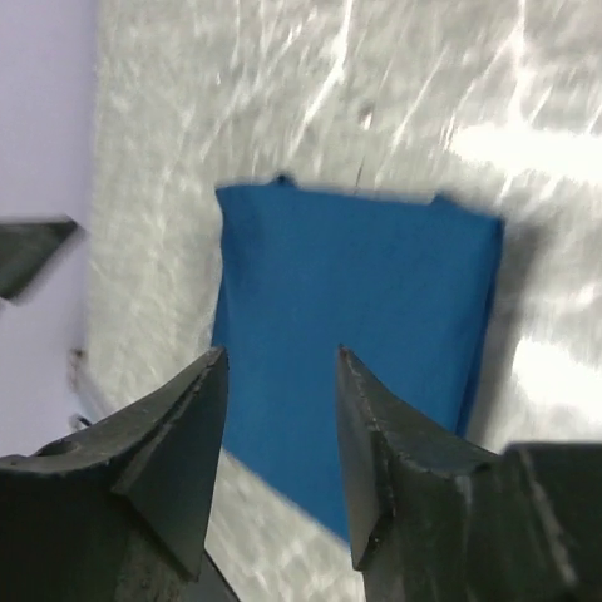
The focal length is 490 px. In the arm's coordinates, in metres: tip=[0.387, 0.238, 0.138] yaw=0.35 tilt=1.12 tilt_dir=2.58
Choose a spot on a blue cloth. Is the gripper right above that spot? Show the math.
Blue cloth: at (383, 279)
Spot straight below the gripper: (484, 328)
Offset right in the image ~ -0.058 m
Offset up in the image ~ 0.019 m
Image right, in the arm's axes = (cos(yaw), sin(yaw)) = (cos(0.35), sin(0.35)) = (0.939, 0.343)
Image up, in the arm's axes = (-sin(yaw), cos(yaw)) = (-0.343, 0.939)
Move = offset right * image right + offset up * image up = -0.058 * (0.939, 0.343) + 0.019 * (-0.343, 0.939) = (-0.061, -0.002) m
New position = tip + move = (0.387, 0.238) + (-0.061, -0.002) = (0.326, 0.236) m
Length of the move = sqrt((-0.061)**2 + (-0.002)**2) = 0.061 m
Lined up (within 0.02 m)? 0.061 >= 0.02, so no
